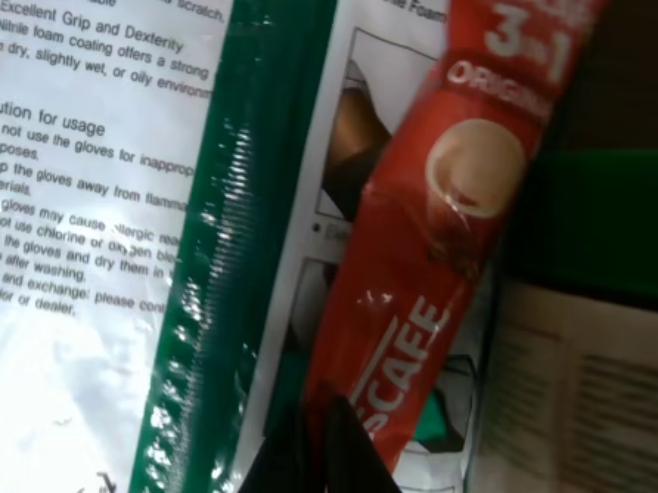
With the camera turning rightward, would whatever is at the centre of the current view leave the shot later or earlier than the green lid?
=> Earlier
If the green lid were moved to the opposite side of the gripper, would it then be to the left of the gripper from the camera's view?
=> Yes
